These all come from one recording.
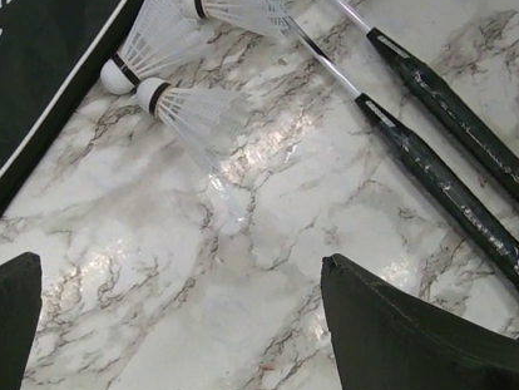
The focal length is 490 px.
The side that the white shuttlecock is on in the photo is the left.
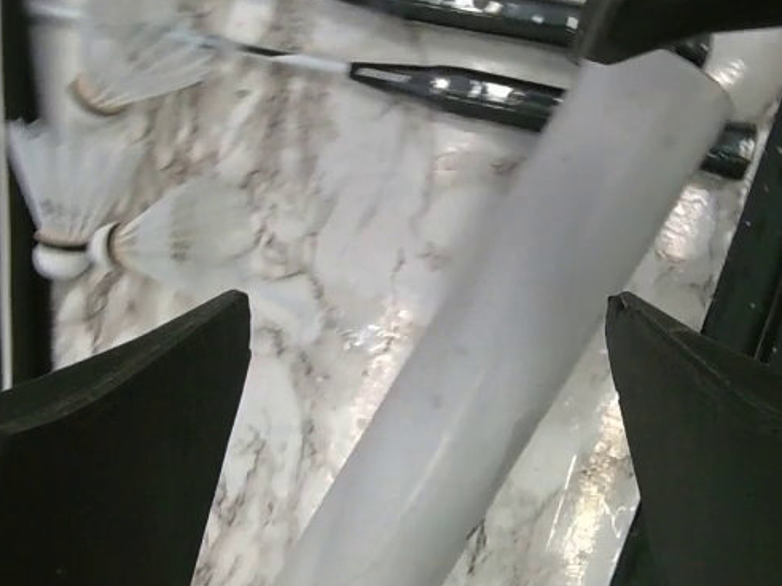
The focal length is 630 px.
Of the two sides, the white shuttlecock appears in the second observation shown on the left.
